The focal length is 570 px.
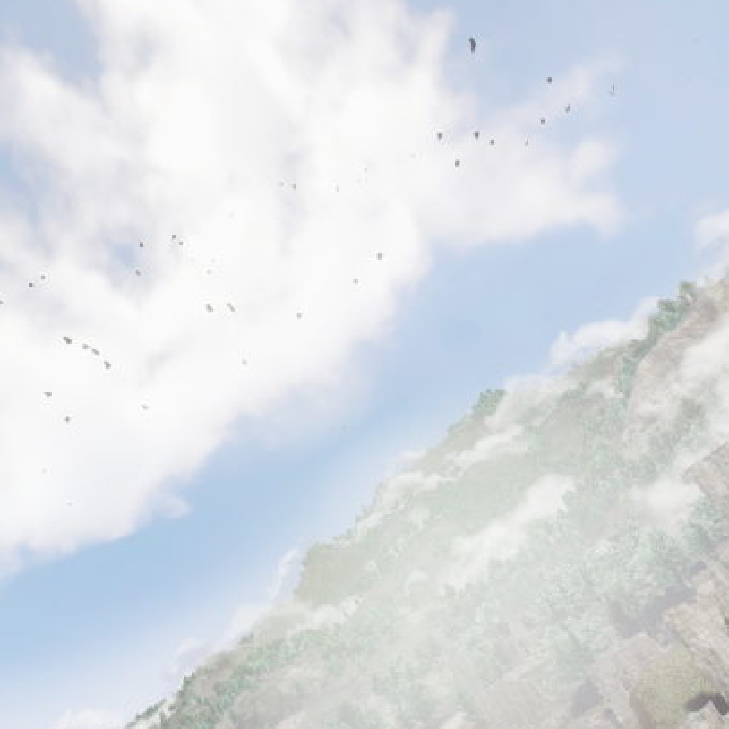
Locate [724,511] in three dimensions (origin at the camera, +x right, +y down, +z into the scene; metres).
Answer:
(24.22, 10.25, 38.08)

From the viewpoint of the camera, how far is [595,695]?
65512 mm

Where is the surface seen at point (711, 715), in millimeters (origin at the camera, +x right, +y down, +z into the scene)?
(13581, 13863, 21038)

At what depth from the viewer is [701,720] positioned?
20649 mm

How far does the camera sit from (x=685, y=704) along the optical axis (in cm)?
2954

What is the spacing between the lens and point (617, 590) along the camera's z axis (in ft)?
242

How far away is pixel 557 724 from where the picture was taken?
2603 inches

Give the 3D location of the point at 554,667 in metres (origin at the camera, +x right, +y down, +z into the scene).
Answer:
(21.69, 35.02, 61.86)

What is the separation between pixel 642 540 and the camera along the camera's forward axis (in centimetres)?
7689

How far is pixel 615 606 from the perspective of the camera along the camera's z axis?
74.8 m

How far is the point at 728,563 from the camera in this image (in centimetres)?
2937

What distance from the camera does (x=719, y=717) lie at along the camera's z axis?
2115cm
